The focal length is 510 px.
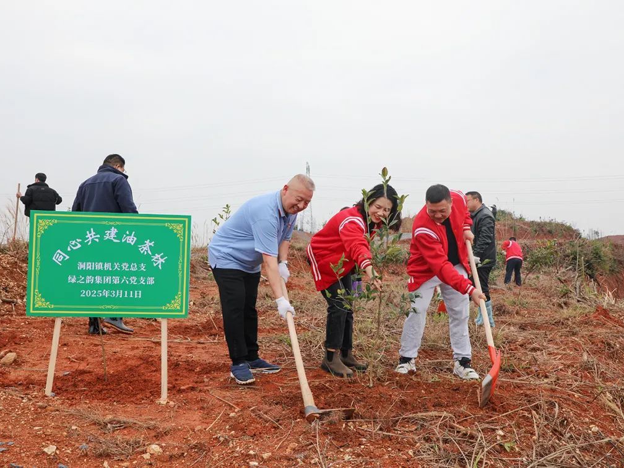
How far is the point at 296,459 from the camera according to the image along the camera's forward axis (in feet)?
8.02

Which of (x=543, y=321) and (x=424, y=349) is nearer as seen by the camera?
(x=424, y=349)

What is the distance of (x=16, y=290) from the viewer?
251 inches

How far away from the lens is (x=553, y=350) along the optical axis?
472 centimetres

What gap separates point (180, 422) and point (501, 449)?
69.1 inches

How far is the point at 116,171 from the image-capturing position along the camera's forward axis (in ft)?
16.8

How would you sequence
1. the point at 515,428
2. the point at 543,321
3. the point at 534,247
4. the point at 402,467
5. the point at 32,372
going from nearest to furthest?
1. the point at 402,467
2. the point at 515,428
3. the point at 32,372
4. the point at 543,321
5. the point at 534,247

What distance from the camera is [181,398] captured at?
3.23 m

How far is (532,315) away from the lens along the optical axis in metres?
7.13

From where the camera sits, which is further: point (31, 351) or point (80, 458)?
point (31, 351)

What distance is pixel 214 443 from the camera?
8.53 ft

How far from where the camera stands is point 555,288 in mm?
9984

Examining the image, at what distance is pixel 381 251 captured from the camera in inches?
130

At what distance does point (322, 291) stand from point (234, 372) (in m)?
0.91

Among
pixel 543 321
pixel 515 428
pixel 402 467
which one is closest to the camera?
pixel 402 467

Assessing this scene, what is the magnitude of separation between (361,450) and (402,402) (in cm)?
60

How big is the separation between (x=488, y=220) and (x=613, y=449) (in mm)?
3415

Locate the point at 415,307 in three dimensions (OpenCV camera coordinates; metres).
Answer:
(0.78, 0.55, 3.83)

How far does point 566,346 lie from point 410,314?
2.06m

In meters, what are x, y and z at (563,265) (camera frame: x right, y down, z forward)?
(6.51, 0.83, 13.13)

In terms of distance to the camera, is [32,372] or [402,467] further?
[32,372]

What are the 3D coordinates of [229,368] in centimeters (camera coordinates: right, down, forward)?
(-65, 106, 399)

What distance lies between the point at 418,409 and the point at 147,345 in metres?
2.80
